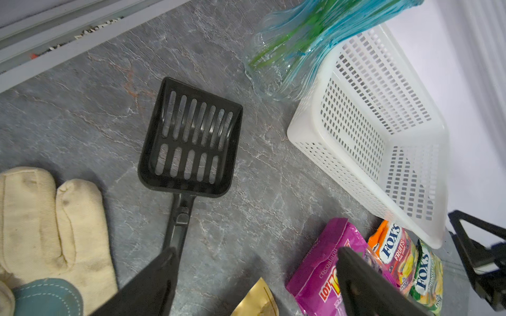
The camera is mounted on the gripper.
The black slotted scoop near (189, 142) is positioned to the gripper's left.
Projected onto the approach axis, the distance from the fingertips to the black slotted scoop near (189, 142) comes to 14.4 centimetres.
